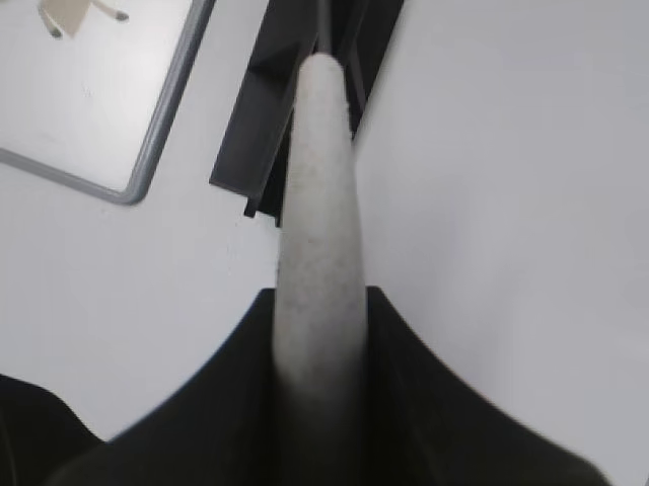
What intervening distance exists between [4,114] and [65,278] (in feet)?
0.341

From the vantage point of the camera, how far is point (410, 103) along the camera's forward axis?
0.324 m

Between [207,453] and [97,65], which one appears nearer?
[207,453]

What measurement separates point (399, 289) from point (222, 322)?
4.77 inches

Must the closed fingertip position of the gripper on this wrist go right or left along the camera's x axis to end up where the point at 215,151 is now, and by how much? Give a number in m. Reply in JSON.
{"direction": "left", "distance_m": 0.069}

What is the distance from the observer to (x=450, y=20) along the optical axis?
318 millimetres

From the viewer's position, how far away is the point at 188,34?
0.976 ft

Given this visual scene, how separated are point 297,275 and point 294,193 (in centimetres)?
2.0

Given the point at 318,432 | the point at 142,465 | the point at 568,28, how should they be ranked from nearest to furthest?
the point at 142,465
the point at 318,432
the point at 568,28

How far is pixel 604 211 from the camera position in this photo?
0.349 metres

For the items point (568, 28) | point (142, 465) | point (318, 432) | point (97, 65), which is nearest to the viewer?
point (142, 465)

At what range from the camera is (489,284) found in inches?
13.70

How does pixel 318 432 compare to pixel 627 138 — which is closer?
pixel 318 432

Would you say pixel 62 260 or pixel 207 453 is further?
pixel 62 260

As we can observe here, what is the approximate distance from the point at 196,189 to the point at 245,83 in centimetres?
7.4

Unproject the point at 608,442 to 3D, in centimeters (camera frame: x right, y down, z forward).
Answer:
(21.2, 16.4, 37.6)

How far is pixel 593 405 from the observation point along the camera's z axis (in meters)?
0.371

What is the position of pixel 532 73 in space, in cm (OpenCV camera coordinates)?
(13.6, -9.9, 32.9)

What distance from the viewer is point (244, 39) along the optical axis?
0.306 m

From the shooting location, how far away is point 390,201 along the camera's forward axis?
0.332 metres

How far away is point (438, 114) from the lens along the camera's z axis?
327 millimetres

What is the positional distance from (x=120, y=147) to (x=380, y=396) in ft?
0.877

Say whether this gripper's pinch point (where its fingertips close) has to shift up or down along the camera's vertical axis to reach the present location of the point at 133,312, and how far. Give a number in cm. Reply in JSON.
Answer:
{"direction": "down", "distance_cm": 3.2}

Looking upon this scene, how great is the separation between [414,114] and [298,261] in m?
0.248

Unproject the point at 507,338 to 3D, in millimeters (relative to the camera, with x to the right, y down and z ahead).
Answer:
(129, 81, 355)

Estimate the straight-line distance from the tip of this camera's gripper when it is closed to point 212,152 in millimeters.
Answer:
218

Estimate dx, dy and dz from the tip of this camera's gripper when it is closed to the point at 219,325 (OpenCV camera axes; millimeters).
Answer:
(-70, 42, 210)
